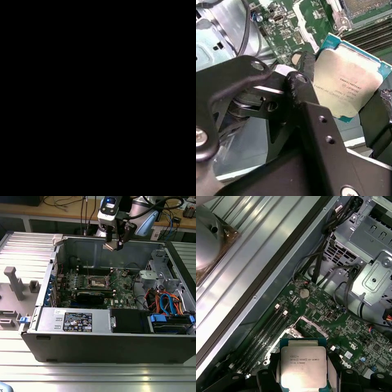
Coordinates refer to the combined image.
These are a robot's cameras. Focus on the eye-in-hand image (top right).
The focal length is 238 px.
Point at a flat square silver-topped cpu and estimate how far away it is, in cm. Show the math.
Pixel: (347, 79)
Opposite edges: (315, 63), (371, 96)
Apparent size = √((371 - 315)² + (96 - 63)²) = 65 px
Real size ≈ 4.2 cm
Depth = focal length · real size / apparent size = 238 · 4.2 / 65 = 15.4 cm
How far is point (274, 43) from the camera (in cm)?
32.6
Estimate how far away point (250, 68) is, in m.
0.100
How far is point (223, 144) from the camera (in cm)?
31.8
